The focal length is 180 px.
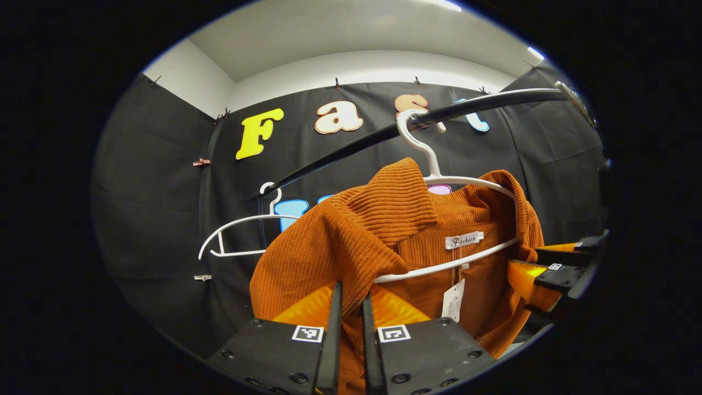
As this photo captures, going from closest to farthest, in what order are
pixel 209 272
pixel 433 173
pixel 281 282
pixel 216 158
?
pixel 281 282 < pixel 433 173 < pixel 209 272 < pixel 216 158

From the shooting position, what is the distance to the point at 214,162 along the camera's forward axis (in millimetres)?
795

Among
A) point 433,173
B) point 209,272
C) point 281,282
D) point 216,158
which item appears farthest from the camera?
point 216,158

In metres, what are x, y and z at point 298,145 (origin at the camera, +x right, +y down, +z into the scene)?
(-0.249, -0.307, 0.791)

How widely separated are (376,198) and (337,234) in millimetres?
42

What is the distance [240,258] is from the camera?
0.712 metres

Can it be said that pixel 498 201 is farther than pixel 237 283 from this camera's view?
No

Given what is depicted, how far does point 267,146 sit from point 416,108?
0.810 metres

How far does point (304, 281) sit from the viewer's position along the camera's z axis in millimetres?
126

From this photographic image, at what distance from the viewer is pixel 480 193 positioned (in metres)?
0.183

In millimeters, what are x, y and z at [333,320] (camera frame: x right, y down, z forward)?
(-9, 74, 75)

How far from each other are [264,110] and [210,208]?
72.2cm

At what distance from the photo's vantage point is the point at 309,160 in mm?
776

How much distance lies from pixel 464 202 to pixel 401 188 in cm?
13.1

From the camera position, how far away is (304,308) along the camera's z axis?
0.088 metres

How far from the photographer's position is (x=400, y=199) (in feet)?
0.426

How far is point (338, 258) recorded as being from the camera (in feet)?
0.415

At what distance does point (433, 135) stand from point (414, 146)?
0.719 m

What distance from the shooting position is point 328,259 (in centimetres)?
12.9

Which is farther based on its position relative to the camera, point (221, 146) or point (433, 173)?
point (221, 146)

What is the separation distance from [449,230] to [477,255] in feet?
0.179

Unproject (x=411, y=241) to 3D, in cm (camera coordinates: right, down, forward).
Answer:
(6.7, 5.0, 17.9)

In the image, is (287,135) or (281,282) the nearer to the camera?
(281,282)
